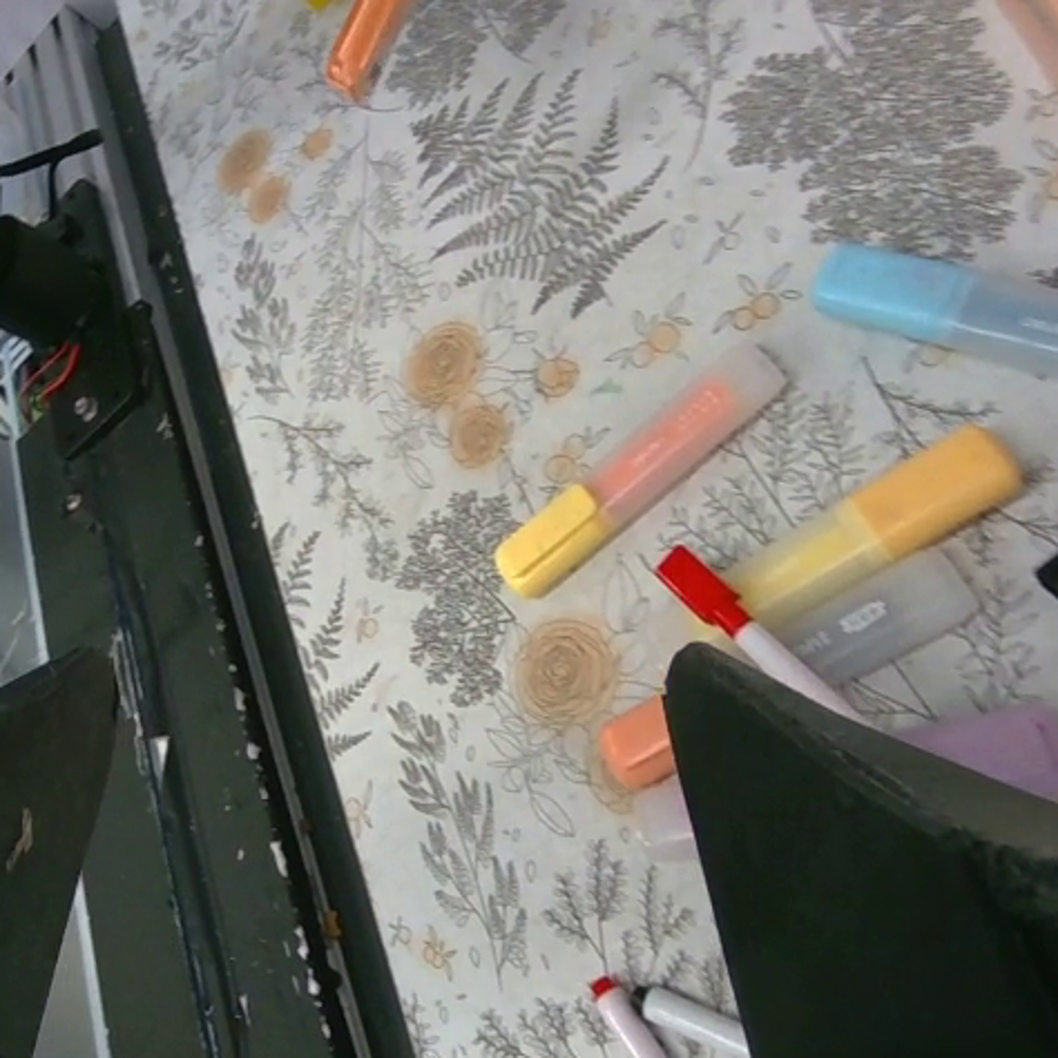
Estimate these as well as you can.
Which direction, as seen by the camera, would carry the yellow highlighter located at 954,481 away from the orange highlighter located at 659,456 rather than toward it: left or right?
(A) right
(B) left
A
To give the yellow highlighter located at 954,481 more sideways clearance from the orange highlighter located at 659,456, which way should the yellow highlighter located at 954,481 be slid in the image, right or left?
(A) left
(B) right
B
